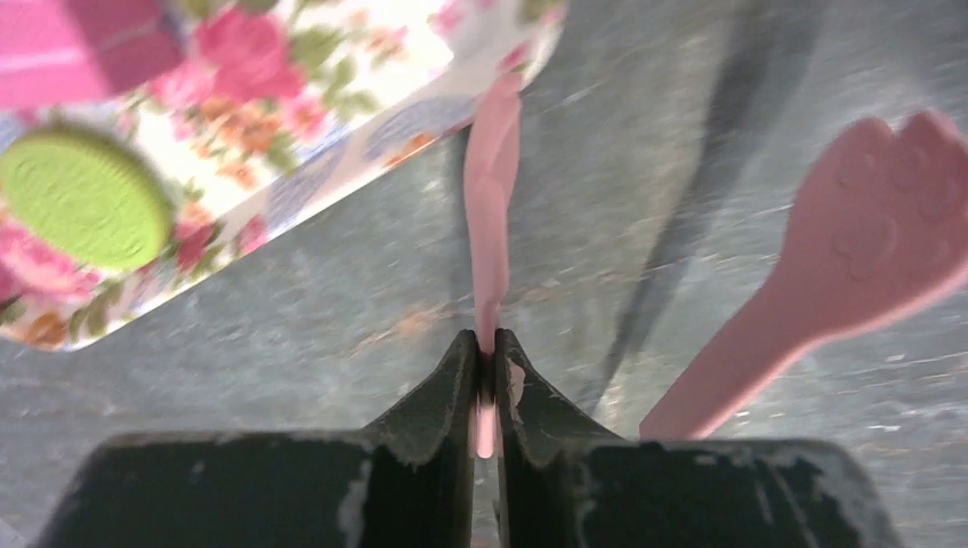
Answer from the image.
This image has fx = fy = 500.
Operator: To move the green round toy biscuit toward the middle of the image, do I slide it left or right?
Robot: Right
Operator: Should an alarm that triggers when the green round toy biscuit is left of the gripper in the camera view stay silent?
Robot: No
